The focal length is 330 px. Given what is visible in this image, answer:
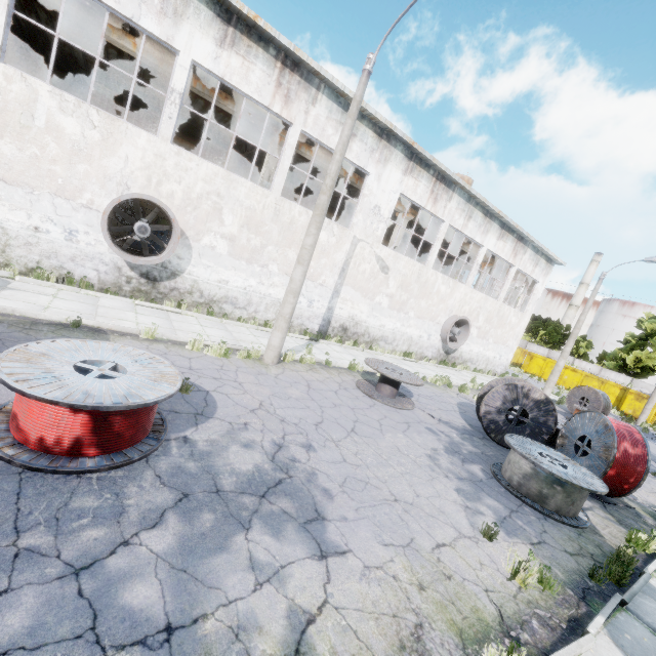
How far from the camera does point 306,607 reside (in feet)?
10.6

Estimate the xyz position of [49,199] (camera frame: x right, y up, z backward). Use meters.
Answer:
(-8.22, 3.80, -9.69)

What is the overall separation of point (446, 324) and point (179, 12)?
18.5 m

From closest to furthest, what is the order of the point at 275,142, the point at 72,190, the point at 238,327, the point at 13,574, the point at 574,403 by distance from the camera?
the point at 13,574, the point at 72,190, the point at 238,327, the point at 275,142, the point at 574,403

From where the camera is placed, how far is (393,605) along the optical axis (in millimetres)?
3590

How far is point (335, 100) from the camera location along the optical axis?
513 inches

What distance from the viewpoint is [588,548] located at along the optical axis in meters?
6.11

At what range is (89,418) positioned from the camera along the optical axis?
3.91m

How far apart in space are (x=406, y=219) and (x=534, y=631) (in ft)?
64.4

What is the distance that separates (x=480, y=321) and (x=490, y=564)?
20.2 metres

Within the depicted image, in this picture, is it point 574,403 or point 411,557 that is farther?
point 574,403

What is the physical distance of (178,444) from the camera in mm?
4938

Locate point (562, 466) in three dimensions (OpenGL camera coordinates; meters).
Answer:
(5.44, -3.23, -7.62)

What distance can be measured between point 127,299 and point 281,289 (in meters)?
5.83

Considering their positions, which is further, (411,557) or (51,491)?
(411,557)

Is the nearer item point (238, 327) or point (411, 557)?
point (411, 557)

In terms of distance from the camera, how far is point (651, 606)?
5094 millimetres

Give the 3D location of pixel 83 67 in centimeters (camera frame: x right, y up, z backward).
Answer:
(-1507, 1608, -2022)

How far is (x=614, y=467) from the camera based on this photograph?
319 inches

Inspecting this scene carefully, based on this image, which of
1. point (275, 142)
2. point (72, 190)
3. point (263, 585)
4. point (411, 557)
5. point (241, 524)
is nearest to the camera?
point (263, 585)

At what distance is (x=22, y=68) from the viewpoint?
18672mm

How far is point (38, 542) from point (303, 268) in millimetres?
7769

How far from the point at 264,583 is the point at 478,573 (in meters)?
3.04
